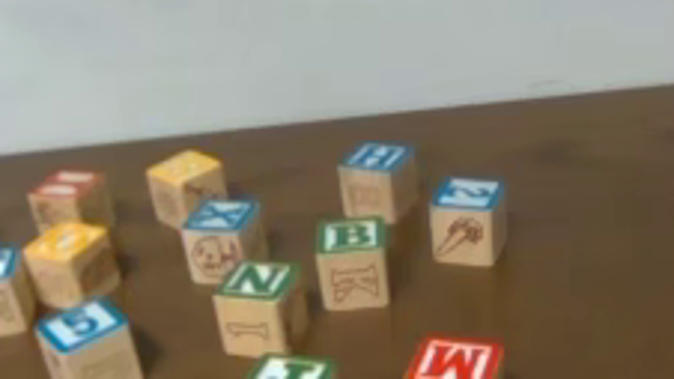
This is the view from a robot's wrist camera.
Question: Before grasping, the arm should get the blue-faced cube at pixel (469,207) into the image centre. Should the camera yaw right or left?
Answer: right

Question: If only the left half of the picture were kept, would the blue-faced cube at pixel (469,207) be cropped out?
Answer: yes

